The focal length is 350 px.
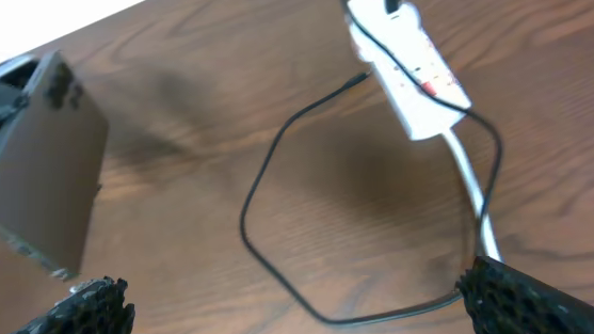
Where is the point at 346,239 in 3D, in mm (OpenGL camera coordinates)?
(49, -72, -346)

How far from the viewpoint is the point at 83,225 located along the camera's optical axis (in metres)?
0.218

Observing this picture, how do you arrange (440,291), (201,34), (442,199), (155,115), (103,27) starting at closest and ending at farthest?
(440,291)
(442,199)
(155,115)
(201,34)
(103,27)

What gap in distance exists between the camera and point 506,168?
1.128ft

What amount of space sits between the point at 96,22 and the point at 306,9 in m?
0.369

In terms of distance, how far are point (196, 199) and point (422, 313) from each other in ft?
0.862

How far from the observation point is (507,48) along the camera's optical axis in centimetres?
39.5

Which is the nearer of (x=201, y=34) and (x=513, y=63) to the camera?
(x=513, y=63)

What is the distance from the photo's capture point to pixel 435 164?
359 mm

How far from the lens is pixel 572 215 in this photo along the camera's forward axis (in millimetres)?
316

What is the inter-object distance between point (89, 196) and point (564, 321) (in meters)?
0.256

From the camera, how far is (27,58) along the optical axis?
0.272 metres

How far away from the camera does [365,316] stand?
315 mm

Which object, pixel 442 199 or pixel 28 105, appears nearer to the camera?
pixel 28 105

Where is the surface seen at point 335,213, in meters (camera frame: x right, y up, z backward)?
(0.039, -0.049, -0.359)

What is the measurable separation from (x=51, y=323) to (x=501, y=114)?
0.406 metres

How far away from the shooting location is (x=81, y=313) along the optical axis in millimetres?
74

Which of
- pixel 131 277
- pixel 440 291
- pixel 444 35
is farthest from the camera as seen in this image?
pixel 444 35

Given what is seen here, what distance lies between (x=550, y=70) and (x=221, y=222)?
1.270 feet

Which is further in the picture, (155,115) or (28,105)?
(155,115)

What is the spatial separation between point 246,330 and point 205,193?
15.6 centimetres

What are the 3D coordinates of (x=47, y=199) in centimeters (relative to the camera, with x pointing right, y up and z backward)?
(-14.4, -1.8, -19.1)

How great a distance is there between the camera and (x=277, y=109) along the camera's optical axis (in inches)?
16.74
